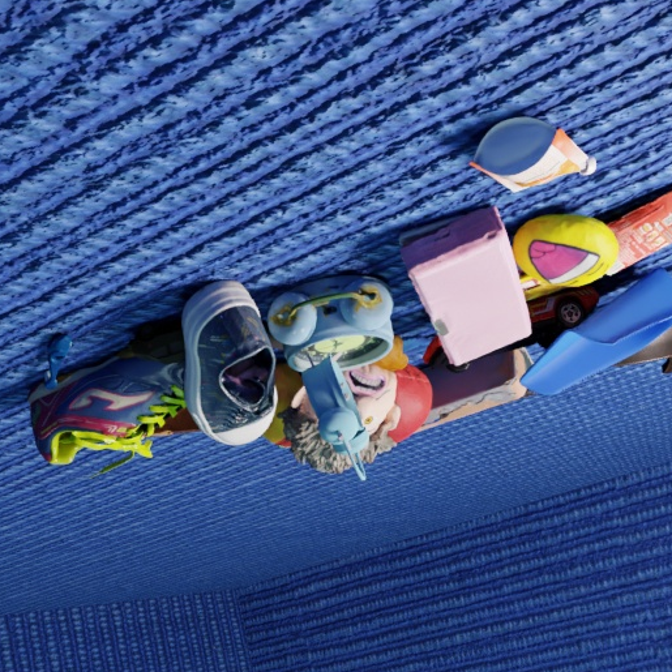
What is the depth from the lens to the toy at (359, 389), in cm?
127.1
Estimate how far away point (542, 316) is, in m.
1.240
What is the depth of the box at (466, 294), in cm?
108.9
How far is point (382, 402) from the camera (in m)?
1.332
